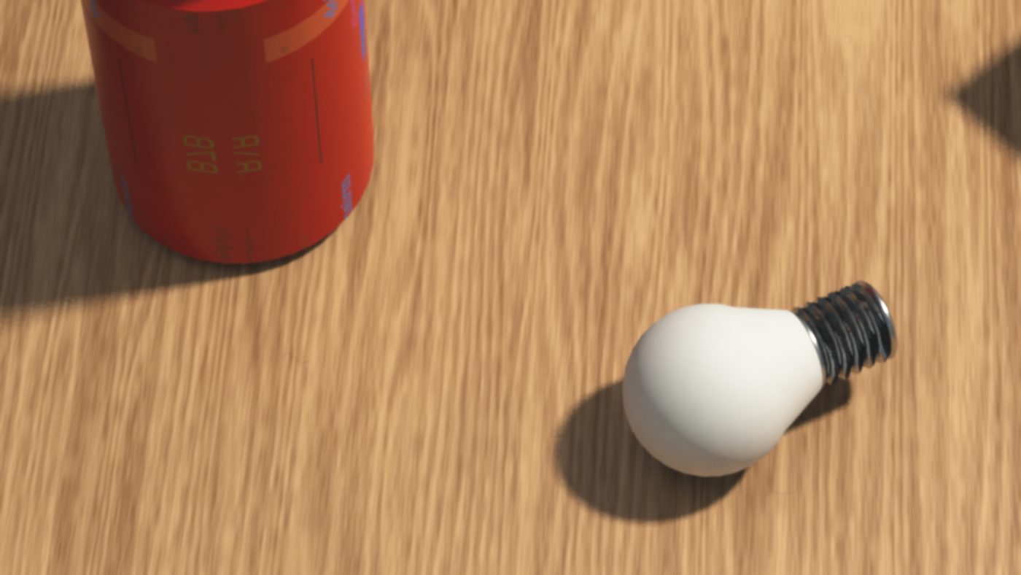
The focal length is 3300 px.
1. What is the depth value of the bulb at x=745, y=374? Tell me briefly.
37.2 in, roughly.
2. Estimate the camera's range to pixel x=274, y=112. Answer in a sentence.
Pixel x=274, y=112 sits about 37.6 in away.
3. Camera-to-pixel x=400, y=160 range? Answer in a sentence.
I'd say 41.1 in.
4. Can you tell how far pixel x=340, y=110 is from the camera? Tell me briefly.
About 38.5 in from the camera.
5. Taking 80 in as the threshold, is pixel x=807, y=174 beyond it from the camera? Return a boolean.
false
6. What's the distance to pixel x=141, y=444 from the camera position? Tell me briefly.
38.8 in.
7. How far into the scene is pixel x=656, y=440, counting from the camera? Answer in a sentence.
I'd estimate 37.5 in.
